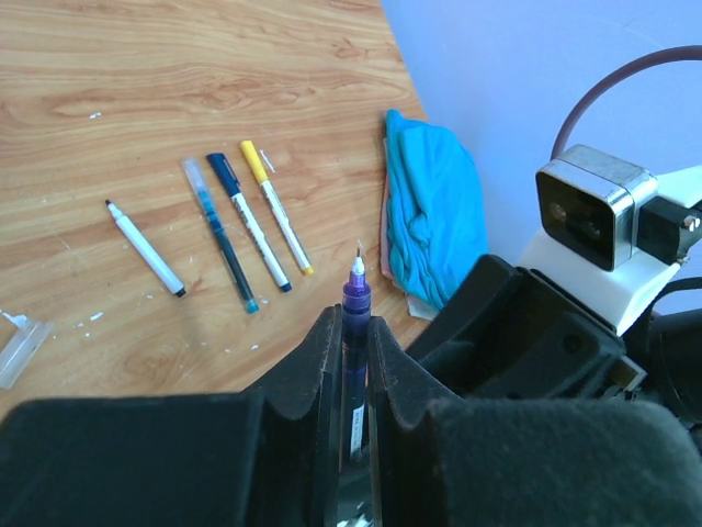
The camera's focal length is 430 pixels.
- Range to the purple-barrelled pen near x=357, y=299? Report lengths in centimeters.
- 13.6cm
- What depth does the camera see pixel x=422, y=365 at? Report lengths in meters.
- 0.191m
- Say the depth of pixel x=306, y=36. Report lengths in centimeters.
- 53.3cm
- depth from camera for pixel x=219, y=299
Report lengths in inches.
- 14.0in
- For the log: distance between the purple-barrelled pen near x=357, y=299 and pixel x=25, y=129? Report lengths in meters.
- 0.285m
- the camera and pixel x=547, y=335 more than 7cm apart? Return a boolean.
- true
